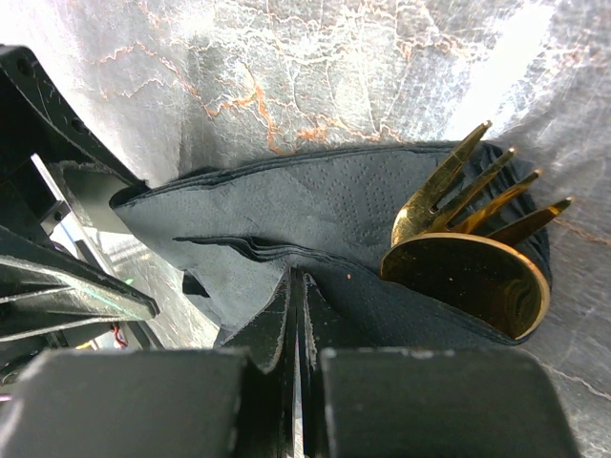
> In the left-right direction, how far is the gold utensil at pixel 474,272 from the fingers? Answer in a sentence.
The sideways correction needed to align the end effector with the gold utensil at pixel 474,272 is 42 millimetres right.
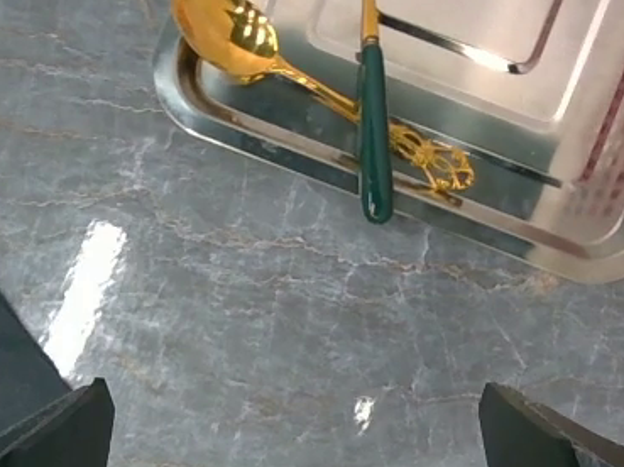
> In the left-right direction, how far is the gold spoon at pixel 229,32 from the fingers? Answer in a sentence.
The sideways correction needed to align the end effector with the gold spoon at pixel 229,32 is 31 millimetres left.
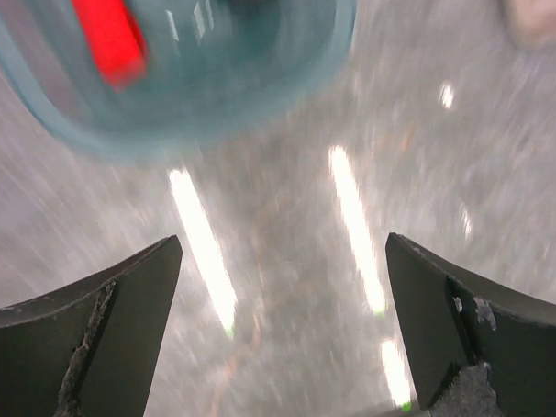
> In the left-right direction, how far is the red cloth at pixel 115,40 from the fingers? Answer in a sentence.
The sideways correction needed to align the end effector with the red cloth at pixel 115,40 is 142 millimetres left.
